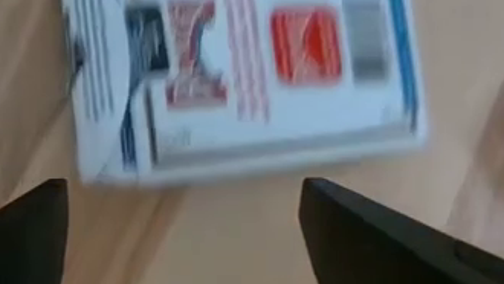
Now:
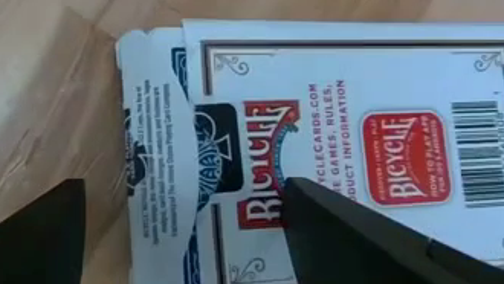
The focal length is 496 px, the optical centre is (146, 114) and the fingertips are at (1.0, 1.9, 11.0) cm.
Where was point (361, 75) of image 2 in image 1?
out of view
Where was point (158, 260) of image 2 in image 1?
[99, 135]
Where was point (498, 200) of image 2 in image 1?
[380, 80]
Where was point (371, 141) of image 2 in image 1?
[277, 32]
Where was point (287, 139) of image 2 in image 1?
[206, 31]
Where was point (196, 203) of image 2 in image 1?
[128, 87]
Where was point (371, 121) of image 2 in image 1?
[277, 15]
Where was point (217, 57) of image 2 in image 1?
out of view
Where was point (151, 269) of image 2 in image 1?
[94, 143]
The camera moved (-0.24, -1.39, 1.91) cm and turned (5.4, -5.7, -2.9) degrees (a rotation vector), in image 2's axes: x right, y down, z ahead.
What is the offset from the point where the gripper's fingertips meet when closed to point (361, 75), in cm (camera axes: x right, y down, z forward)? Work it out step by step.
Match in image 1: out of view, so can't triangulate
Depth ≈ 11.8 cm
Right of the camera = (x - centre x) * depth / focal length = (361 - 146) * 11.8 / 496 = 5.1 cm
Down from the camera = (y - centre y) * depth / focal length = (75 - 114) * 11.8 / 496 = -0.9 cm
From the fingertips = (right, down, depth) - fingertips = (5.1, -0.9, 11.8) - (1.0, 1.9, 11.0) = (4.1, -2.8, 0.8) cm
If I closed now, would that point be between the fingertips? no
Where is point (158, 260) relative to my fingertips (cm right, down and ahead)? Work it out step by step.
Match in image 1: (99, 135)
Lens distortion: small
Corrected for the turn = (99, 135) rotated by (-5.4, 5.7, 2.9) degrees = (146, 181)
Disparity in y = 181 - 260 = -79 px
Pixels from centre = 181 - 114 = 67 px
Depth = (focal length * move down - pixels from centre * move ahead) / disparity = (496 * (-1.39) - 67 * 1.91) / (-79) = (-689.44 - 127.97) / (-79) = -817.41 / (-79) = 10.3 cm
Right of the camera = (x - centre x) * depth / focal length = (158 - 146) * 10.3 / 496 = 0.2 cm
Down from the camera = (y - centre y) * depth / focal length = (260 - 114) * 10.3 / 496 = 3.0 cm
From the fingertips = (right, down, depth) - fingertips = (0.2, 3.0, 10.3) - (1.0, 1.9, 11.0) = (-0.8, 1.1, -0.7) cm
If I closed now, would that point be between the fingertips? yes
